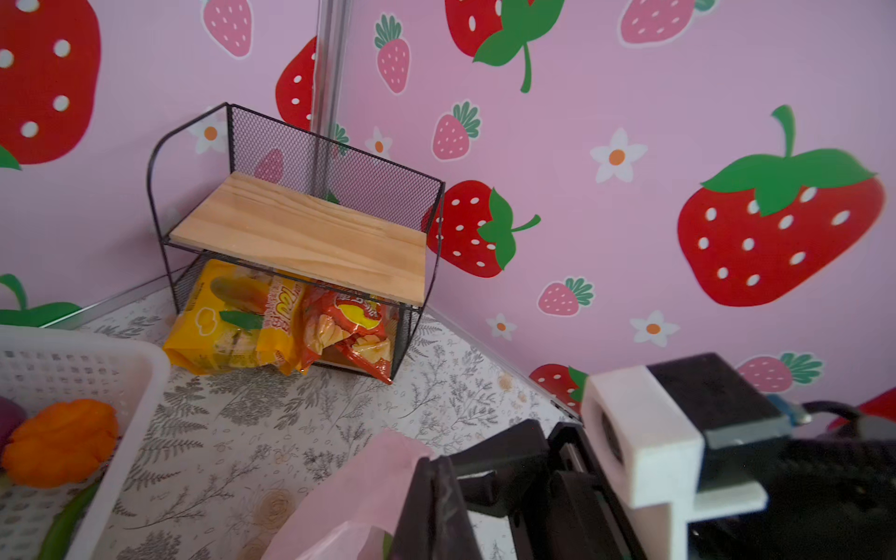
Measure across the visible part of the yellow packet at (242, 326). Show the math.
Actual span ≈ 13.3 cm
Endpoints: (184, 310), (293, 340)
Apparent span = √((293 - 184)² + (340 - 310)²) = 113 px
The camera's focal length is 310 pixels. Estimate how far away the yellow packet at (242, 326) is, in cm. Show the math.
Distance = focal length · actual span / apparent span = 310 · 13.3 / 113 = 36.5 cm
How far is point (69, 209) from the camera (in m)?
0.362
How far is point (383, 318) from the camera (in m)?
0.454
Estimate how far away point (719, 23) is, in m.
0.322
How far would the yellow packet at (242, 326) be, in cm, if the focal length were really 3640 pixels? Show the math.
Distance = focal length · actual span / apparent span = 3640 · 13.3 / 113 = 428.4 cm
